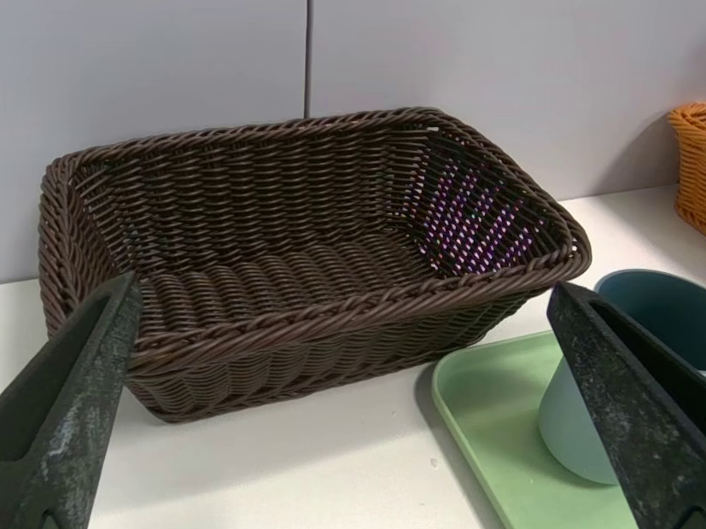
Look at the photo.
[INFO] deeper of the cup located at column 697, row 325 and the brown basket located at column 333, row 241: The brown basket
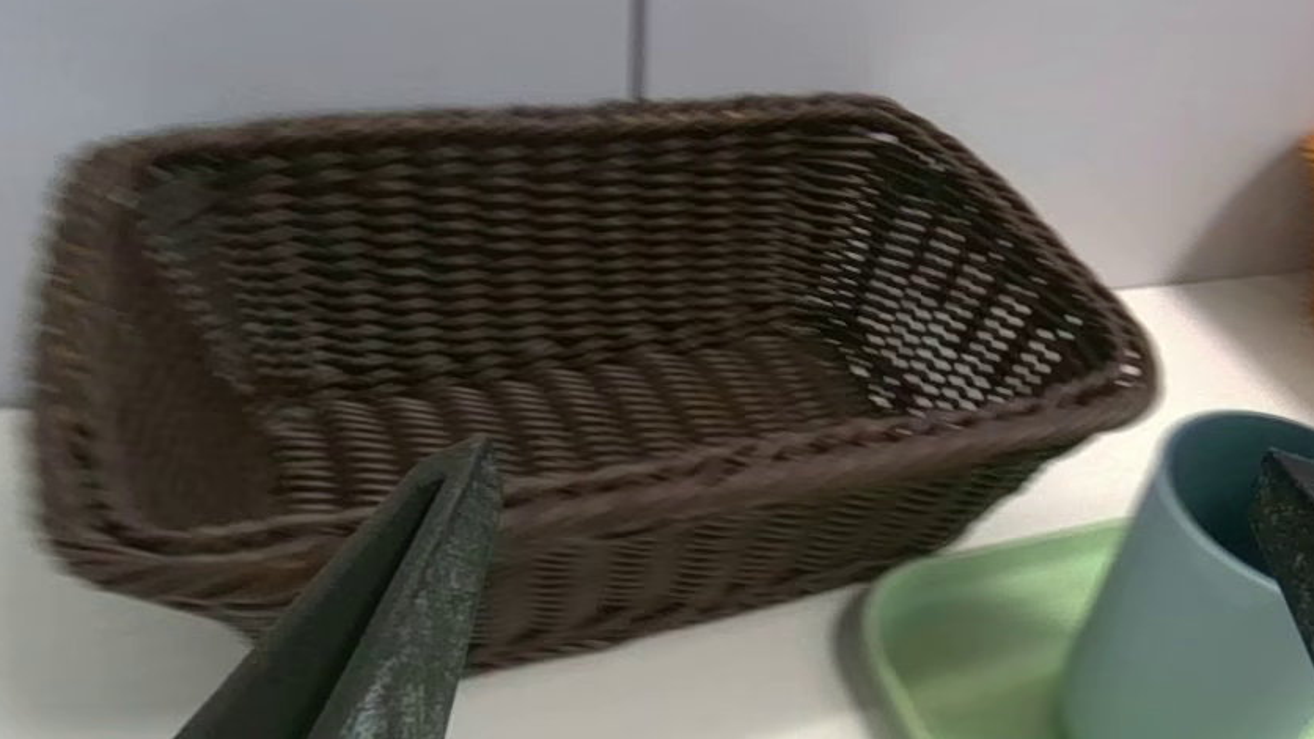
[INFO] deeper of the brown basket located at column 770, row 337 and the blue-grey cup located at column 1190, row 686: The brown basket
